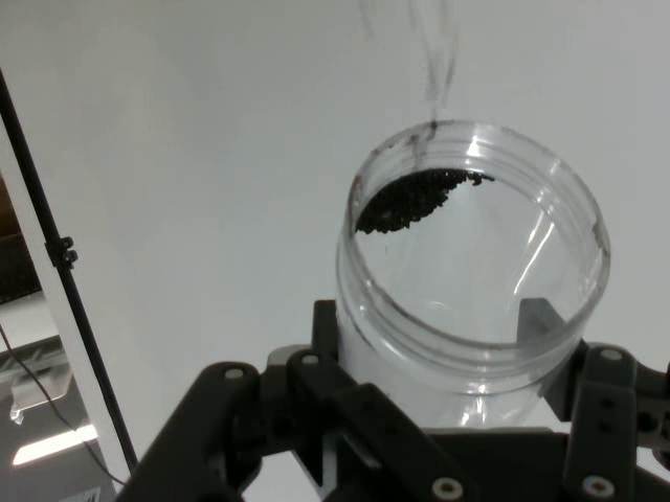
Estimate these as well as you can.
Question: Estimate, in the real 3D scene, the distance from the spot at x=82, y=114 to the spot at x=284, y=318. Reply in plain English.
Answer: Best guess: 0.451 metres.

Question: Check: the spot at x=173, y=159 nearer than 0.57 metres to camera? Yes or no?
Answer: no

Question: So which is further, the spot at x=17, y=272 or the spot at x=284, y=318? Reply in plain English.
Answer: It would be the spot at x=17, y=272.

